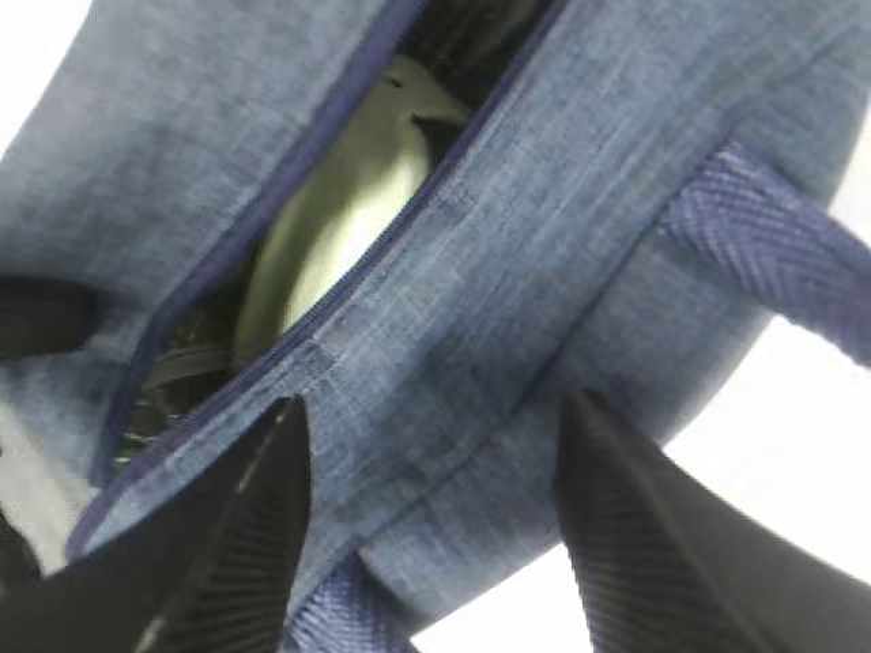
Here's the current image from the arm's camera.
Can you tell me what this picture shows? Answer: A close-up of an open blue fabric bag with woven straps and a smooth pale green object inside, with dark ridged gripper fingers at the bottom edge.
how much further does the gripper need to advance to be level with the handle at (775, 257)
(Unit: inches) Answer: The handle at (775, 257): 0.2 inches.
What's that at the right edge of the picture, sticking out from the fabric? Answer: It's a blue woven strap, likely one of the bag's handles.
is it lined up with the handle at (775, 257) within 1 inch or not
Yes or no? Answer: no
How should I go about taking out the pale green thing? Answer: Hold the opening wide and grip its smooth body gently, lifting it out without snagging the fabric edges.
